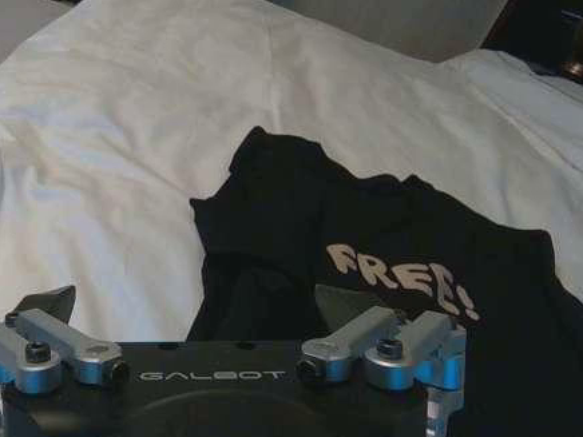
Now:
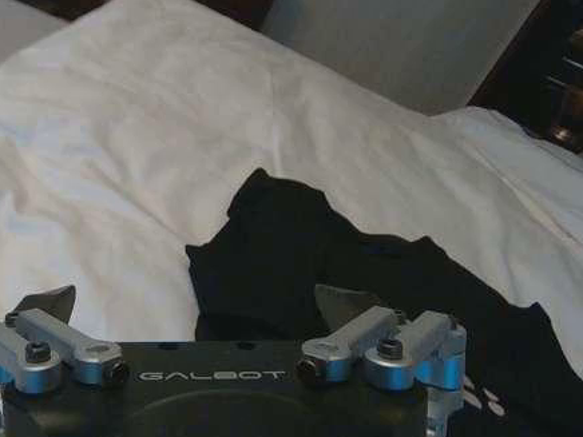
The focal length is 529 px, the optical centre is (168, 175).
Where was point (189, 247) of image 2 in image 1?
[193, 201]
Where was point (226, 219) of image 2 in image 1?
[228, 175]
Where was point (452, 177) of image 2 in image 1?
[453, 120]
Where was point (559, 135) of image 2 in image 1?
[573, 70]
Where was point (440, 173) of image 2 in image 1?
[441, 117]
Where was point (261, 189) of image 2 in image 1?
[260, 146]
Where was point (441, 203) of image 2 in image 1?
[441, 146]
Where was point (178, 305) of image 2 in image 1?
[186, 250]
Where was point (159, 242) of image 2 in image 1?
[167, 199]
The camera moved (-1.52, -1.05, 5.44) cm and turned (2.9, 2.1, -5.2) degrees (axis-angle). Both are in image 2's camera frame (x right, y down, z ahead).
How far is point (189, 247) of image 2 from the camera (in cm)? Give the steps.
In image 1: (193, 201)
Lens distortion: small
With the camera's turn undone = (193, 201) rotated by (-2.9, -2.1, 5.2) degrees = (170, 229)
Parallax in x = 170 - 189 = -19 px
Pixels from centre = 170 - 168 = 2 px
Depth = (focal length * move right - pixels from centre * move ahead) / parallax = (529 * (-1.52) - 2 * 5.44) / (-19) = (-804.08 - 10.88) / (-19) = -814.96 / (-19) = 42.9 cm
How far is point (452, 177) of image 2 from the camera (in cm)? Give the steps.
In image 1: (453, 120)
Lens distortion: small
With the camera's turn undone = (453, 120) rotated by (-2.9, -2.1, 5.2) degrees = (430, 172)
Parallax in x = 430 - 452 = -22 px
Pixels from centre = 430 - 168 = 262 px
Depth = (focal length * move right - pixels from centre * move ahead) / parallax = (529 * (-1.52) - 262 * 5.44) / (-22) = (-804.08 - 1425.28) / (-22) = -2229.36 / (-22) = 101.3 cm
